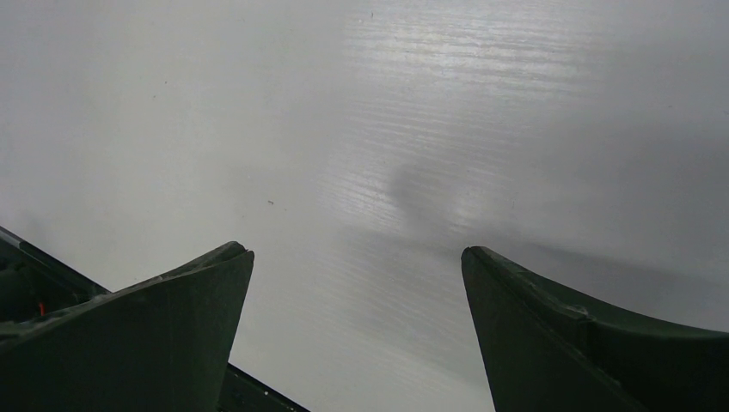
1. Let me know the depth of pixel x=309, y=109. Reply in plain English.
Around 0.209 meters.
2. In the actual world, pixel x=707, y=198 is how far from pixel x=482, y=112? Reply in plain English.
Just about 0.090 meters.
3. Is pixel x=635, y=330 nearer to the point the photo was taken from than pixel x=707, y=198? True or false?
true
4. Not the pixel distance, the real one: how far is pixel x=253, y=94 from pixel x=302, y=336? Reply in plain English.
Roughly 0.159 meters.
